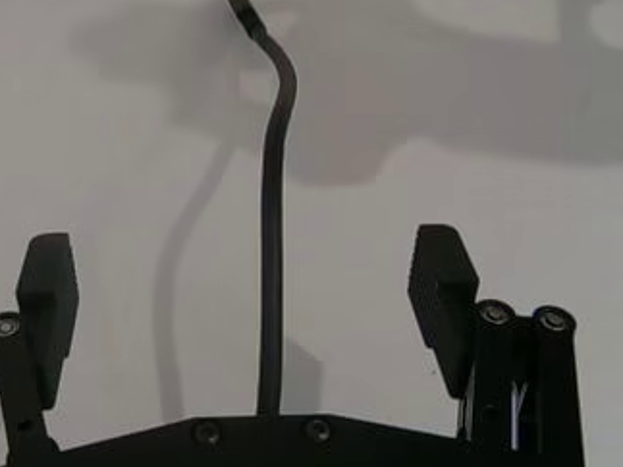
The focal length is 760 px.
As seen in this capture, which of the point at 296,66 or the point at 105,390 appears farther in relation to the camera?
the point at 296,66

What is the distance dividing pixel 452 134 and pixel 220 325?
0.125 metres

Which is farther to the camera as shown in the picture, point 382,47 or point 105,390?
point 382,47

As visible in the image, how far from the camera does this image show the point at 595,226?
28.7 centimetres

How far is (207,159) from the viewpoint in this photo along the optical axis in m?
0.278

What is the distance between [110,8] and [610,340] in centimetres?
23.6

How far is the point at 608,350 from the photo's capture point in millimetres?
256

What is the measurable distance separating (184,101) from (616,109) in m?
0.178

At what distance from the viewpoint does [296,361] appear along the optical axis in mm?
235

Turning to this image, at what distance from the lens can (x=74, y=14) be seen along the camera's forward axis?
317 millimetres

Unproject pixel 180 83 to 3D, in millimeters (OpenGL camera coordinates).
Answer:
(-53, 60, -300)

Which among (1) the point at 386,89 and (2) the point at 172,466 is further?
(1) the point at 386,89

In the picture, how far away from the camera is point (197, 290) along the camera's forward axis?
246mm

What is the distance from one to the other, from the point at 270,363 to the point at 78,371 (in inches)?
2.30

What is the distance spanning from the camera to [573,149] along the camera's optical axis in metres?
0.309

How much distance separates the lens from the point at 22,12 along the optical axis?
314 mm

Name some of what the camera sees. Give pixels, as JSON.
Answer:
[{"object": "cable", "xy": [276, 226]}]

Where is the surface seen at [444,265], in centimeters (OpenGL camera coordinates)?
(2.7, -0.6, -16.1)
